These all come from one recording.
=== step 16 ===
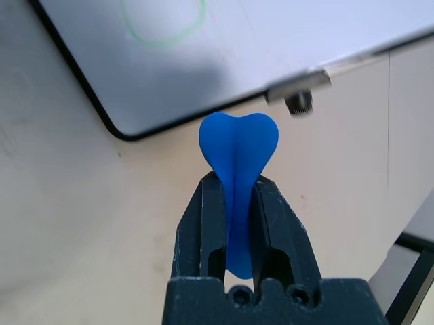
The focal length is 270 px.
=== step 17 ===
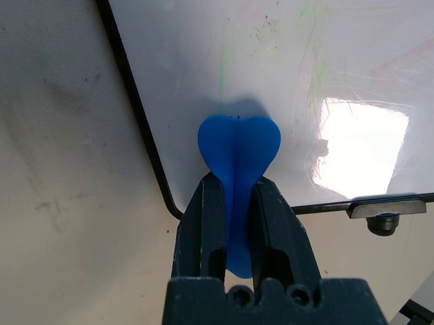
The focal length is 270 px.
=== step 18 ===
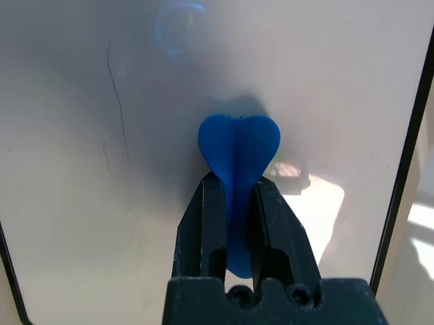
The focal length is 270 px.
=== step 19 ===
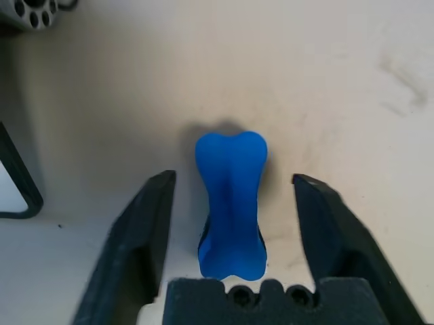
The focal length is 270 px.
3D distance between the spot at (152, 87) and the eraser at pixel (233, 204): 2.7 inches.
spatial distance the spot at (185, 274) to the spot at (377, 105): 5.0 inches.
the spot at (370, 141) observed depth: 5.2 inches.
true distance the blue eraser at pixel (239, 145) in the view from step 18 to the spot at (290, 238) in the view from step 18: 1.6 inches.
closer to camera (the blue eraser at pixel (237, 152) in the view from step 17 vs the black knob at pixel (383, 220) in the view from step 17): The blue eraser.
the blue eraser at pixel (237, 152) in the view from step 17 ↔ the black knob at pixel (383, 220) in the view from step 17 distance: 3.2 inches.
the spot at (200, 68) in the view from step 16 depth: 5.4 inches.
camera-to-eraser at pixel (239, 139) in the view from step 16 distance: 4.3 inches.
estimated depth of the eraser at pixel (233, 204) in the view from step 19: 4.4 inches.
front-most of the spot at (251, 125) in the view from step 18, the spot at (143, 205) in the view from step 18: The spot at (251, 125) in the view from step 18.
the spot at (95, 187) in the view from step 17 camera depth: 4.6 inches.
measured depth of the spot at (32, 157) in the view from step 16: 5.3 inches.
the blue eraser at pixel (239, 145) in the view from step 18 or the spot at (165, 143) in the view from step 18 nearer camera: The blue eraser at pixel (239, 145) in the view from step 18.
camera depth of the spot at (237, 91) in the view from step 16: 5.7 inches.
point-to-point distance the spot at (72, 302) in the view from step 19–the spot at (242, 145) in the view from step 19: 4.6 inches.
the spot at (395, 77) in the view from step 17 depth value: 3.9 inches.
